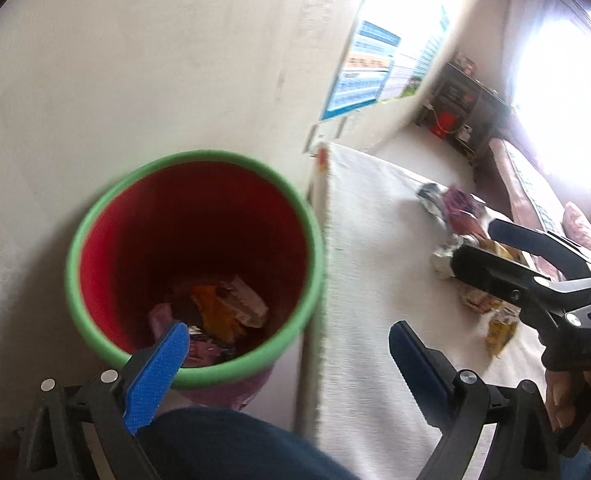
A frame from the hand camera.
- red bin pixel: 195,265
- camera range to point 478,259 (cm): 9
